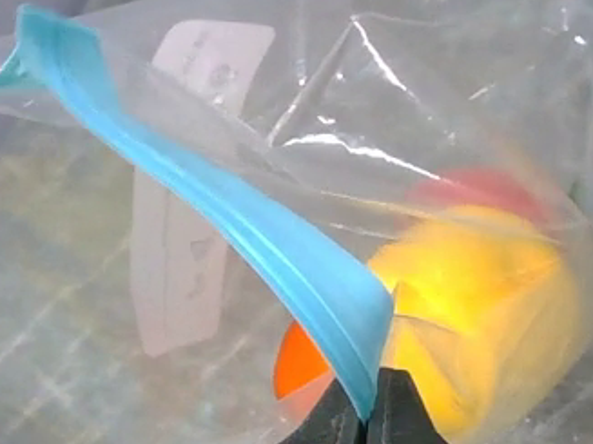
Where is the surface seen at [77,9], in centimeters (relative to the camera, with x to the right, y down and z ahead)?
(-19.4, -18.9, 75.9)

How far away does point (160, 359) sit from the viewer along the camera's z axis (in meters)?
0.568

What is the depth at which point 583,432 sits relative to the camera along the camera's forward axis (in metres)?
0.411

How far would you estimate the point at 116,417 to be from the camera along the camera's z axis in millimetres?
569

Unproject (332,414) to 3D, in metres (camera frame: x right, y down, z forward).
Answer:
(0.005, 0.028, 0.112)

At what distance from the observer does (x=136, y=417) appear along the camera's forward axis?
1.840 ft

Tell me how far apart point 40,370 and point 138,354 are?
90 millimetres

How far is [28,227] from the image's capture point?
678mm

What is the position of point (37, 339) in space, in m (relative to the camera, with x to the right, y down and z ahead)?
(-0.196, 0.092, 0.630)

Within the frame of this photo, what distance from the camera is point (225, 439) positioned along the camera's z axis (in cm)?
51.9

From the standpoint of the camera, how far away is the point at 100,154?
0.666 m

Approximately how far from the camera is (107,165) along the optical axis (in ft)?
2.158

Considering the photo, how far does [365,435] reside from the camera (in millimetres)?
106
